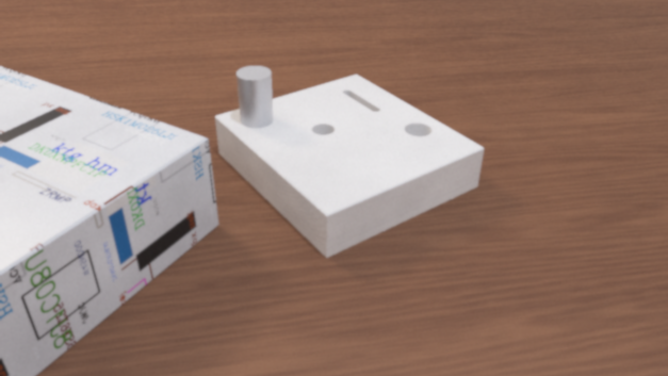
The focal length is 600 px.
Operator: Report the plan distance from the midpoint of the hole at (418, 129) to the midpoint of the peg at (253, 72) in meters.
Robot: 0.08
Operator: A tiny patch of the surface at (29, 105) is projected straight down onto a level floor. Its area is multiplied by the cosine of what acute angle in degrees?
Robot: 0
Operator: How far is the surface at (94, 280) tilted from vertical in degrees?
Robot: 0
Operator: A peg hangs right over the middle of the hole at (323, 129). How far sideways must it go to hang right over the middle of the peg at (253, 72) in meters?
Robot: 0.03
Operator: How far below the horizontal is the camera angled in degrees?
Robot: 35
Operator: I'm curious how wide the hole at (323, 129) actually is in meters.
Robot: 0.01
